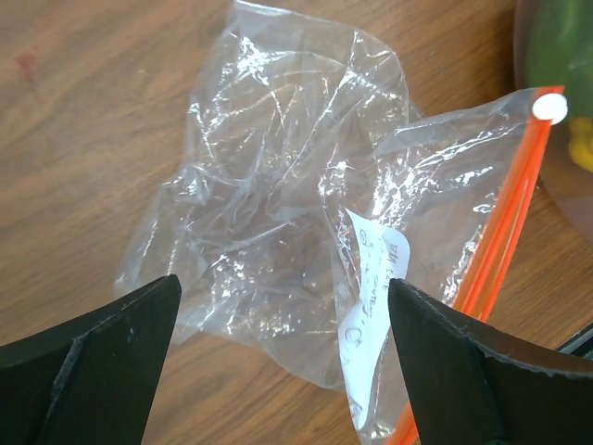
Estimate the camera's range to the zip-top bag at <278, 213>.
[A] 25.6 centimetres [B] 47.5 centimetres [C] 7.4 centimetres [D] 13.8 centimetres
[A]

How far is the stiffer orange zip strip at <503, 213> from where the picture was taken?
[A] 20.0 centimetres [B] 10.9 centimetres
[A]

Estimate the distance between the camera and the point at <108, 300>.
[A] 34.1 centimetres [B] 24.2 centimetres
[B]

